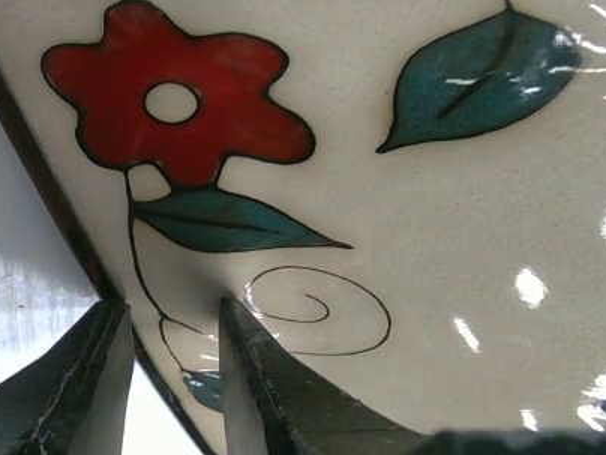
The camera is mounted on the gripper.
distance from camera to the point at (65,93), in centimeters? Looks like 10.5 centimeters.
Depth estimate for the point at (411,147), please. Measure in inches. That's 4.8 inches.
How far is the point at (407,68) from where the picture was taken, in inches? Estimated at 4.3 inches.
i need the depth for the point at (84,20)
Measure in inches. I'd say 3.8 inches.
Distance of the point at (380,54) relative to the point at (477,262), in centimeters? Looks like 5.7 centimeters.
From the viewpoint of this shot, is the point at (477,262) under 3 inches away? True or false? false
